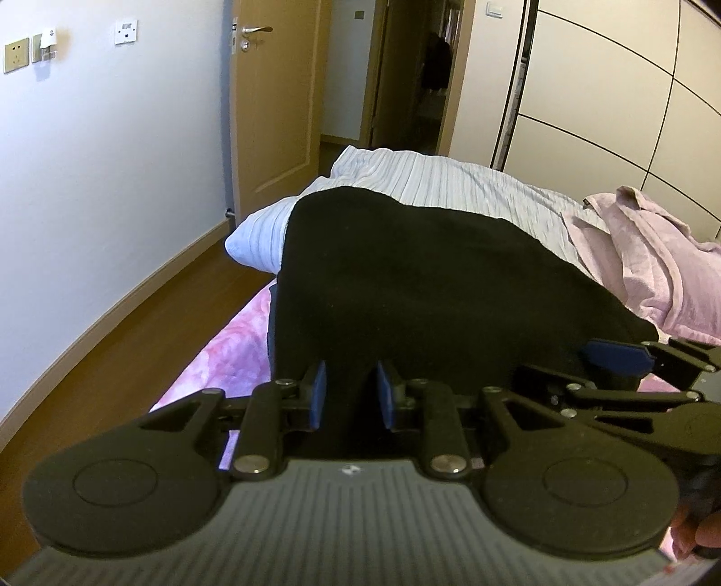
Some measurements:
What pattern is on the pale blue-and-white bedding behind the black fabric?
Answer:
Stripes
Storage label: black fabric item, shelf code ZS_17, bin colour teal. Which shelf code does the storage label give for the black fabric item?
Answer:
ZS_17
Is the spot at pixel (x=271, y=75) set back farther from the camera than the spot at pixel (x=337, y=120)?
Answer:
no
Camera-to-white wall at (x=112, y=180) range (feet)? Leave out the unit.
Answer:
2.8
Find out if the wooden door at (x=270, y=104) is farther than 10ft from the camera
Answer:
no
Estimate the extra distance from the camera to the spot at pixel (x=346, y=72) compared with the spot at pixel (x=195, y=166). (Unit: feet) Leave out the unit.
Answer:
4.5
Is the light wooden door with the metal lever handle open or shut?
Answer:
Open
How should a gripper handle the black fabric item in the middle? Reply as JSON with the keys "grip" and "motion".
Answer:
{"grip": "pinch the cloth firmly at an edge", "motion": "lift slowly so it does not snag or slip"}
